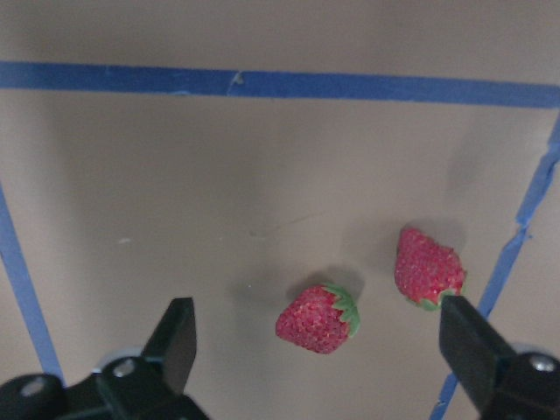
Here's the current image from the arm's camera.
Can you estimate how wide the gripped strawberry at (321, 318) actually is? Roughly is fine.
3 cm
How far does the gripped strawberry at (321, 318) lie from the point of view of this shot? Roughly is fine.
19 cm
